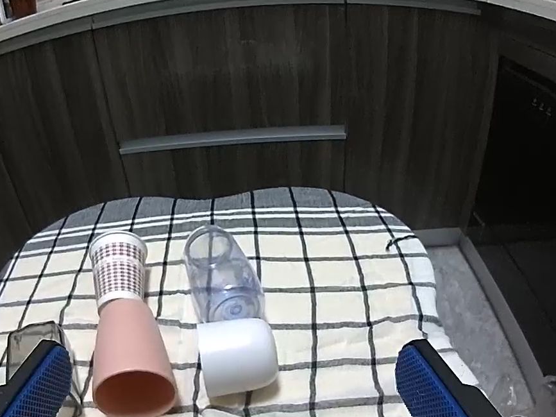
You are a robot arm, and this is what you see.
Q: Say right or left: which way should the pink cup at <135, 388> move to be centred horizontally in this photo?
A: right
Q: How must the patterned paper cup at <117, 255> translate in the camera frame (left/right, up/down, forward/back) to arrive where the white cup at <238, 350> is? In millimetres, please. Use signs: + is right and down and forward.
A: [136, 72, -118]
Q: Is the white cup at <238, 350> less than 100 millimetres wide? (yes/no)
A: Yes
